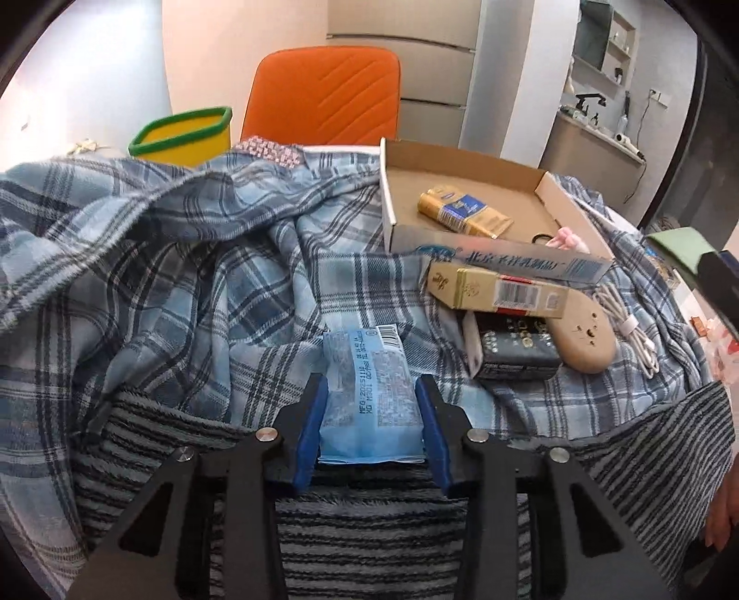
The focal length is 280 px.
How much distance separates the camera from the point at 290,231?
210 millimetres

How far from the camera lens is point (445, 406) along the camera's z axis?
0.10m

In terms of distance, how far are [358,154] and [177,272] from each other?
29.3 centimetres

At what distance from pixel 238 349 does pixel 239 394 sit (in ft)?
0.09

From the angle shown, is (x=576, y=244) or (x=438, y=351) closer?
(x=438, y=351)

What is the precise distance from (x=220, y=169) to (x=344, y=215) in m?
0.16

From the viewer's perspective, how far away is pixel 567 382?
6.59 inches

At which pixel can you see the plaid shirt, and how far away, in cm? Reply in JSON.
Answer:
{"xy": [185, 259], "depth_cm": 18.9}

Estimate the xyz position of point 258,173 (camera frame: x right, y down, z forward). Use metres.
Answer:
(-0.112, -0.138, 0.252)

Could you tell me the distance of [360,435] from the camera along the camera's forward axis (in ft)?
0.33

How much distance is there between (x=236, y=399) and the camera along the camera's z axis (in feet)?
0.47

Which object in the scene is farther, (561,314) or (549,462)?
(561,314)

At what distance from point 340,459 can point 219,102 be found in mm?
1720

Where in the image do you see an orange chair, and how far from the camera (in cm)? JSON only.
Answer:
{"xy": [324, 93], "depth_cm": 47.5}

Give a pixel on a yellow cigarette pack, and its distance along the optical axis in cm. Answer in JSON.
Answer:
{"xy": [461, 215], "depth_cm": 24.4}

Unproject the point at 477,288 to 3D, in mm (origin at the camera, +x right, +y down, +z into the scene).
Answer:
(62, -11, 154)

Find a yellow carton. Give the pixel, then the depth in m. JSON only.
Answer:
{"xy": [496, 291], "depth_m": 0.154}

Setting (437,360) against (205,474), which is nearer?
(205,474)

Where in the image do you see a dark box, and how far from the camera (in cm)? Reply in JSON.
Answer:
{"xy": [512, 351], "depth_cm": 15.6}

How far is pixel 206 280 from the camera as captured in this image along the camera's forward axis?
0.19 m

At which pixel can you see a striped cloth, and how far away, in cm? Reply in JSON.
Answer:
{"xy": [370, 531], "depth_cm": 8.2}

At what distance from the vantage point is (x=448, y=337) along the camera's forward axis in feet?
0.60

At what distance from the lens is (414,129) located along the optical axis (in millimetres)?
901
